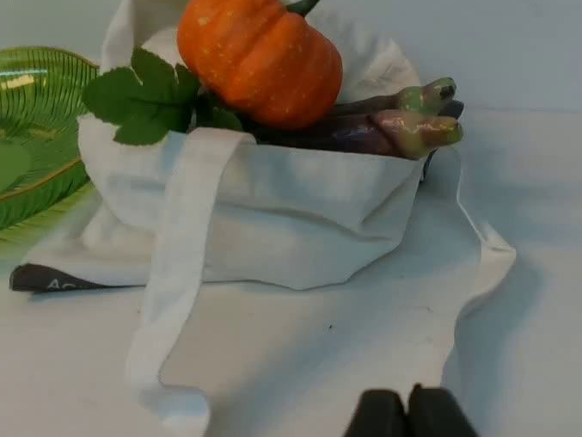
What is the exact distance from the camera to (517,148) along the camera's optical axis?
0.51m

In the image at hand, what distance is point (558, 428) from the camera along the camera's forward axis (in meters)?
0.31

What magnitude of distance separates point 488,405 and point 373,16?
31.1cm

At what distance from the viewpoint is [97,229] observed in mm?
445

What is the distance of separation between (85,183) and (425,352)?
0.744 ft

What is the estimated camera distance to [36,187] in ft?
1.40

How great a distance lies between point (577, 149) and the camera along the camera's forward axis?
50.9 centimetres

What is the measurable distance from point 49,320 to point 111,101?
110 mm

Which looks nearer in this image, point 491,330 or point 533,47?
point 491,330

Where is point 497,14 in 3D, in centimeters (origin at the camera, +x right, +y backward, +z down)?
(14.0, -52.5, -13.9)

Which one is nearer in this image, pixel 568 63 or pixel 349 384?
pixel 349 384

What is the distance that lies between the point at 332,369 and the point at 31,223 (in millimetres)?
203

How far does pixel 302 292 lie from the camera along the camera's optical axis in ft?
1.34

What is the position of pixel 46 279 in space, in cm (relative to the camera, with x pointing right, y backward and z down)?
(-12.2, -40.5, 3.1)

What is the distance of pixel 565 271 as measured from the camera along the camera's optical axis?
40.4 cm

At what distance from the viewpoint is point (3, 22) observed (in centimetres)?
59.7

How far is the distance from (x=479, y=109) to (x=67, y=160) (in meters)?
0.29

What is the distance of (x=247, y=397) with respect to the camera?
1.129 ft

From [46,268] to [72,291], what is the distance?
0.02 m

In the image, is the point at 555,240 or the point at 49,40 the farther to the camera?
the point at 49,40

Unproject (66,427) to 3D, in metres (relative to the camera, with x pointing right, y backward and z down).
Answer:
(-0.092, -0.331, 0.087)
